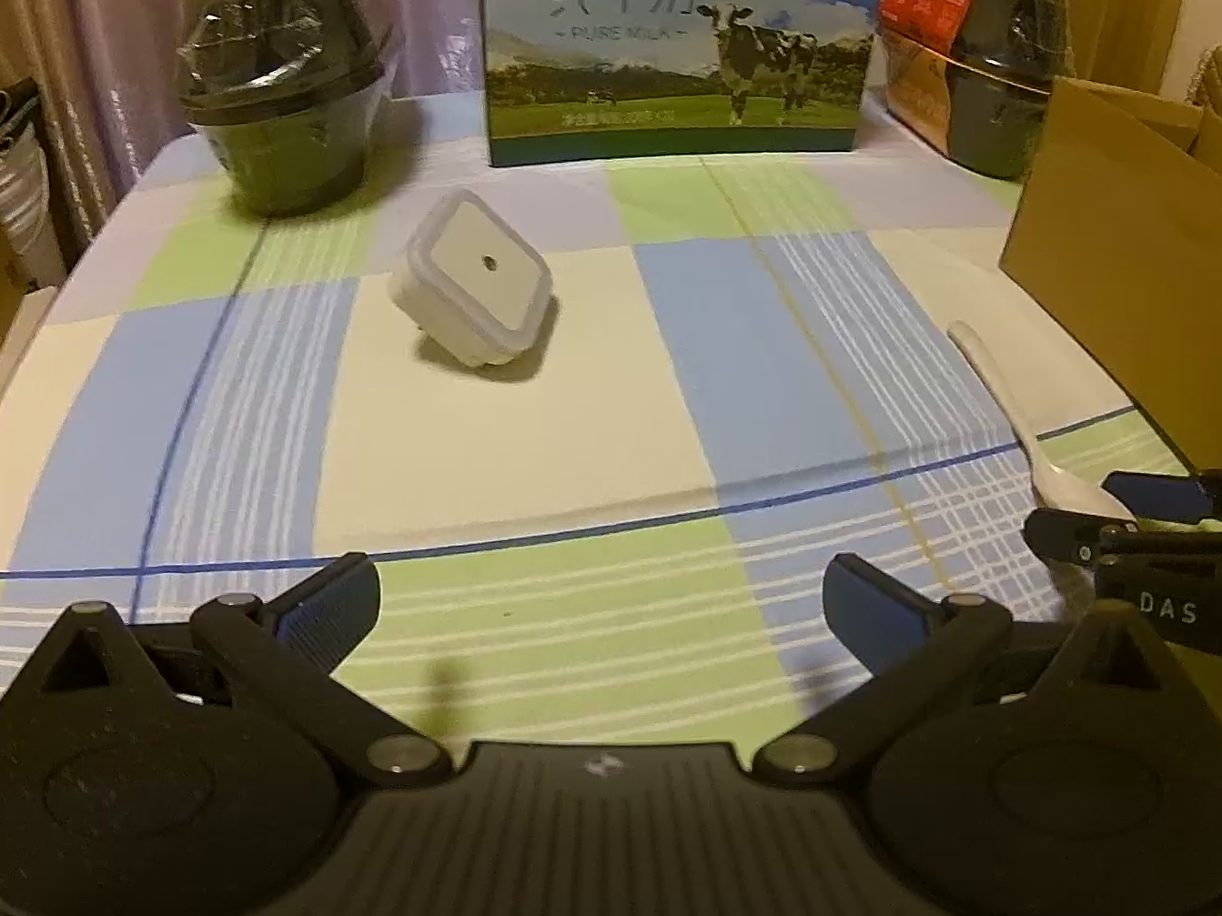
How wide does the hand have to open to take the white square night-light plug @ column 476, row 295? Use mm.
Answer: 67 mm
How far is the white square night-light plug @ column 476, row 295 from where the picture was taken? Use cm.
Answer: 26.1 cm
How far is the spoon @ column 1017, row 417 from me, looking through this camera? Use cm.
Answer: 26.9 cm
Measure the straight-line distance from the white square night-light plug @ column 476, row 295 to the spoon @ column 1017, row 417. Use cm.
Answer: 24.4 cm
